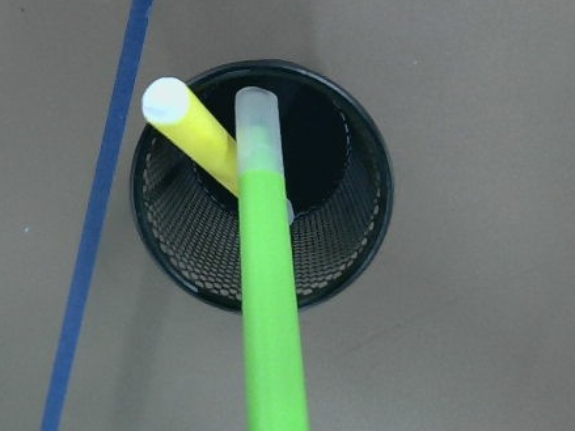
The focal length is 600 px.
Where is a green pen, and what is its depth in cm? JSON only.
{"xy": [277, 400], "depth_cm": 14.5}
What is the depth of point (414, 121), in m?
0.29
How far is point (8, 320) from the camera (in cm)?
32.9
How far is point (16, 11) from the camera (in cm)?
29.6
